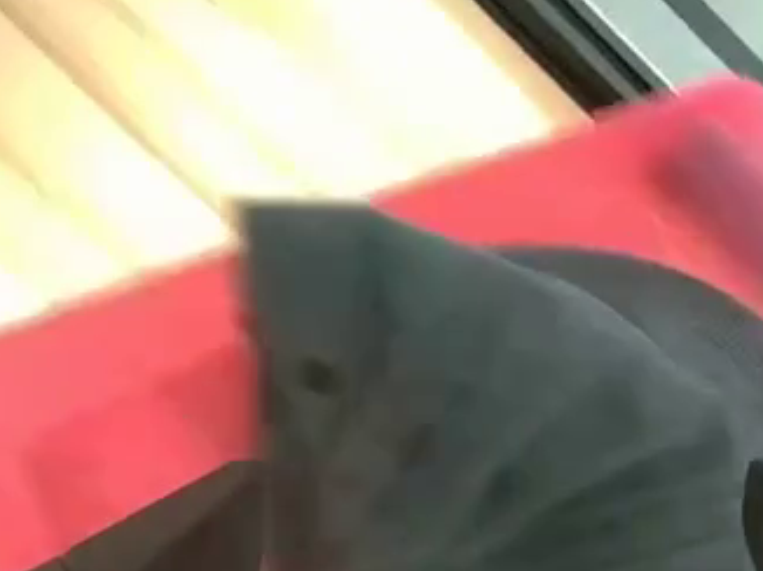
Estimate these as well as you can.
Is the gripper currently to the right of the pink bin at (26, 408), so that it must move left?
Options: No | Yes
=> Yes
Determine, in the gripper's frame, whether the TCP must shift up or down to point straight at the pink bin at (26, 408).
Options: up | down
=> down
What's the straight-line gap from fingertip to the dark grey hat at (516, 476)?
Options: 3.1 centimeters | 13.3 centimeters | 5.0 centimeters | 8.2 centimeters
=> 5.0 centimeters
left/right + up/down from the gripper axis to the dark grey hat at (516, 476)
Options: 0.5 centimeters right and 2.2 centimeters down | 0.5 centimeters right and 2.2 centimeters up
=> 0.5 centimeters right and 2.2 centimeters down
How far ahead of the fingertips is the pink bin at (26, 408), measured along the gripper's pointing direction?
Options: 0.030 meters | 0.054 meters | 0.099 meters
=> 0.099 meters
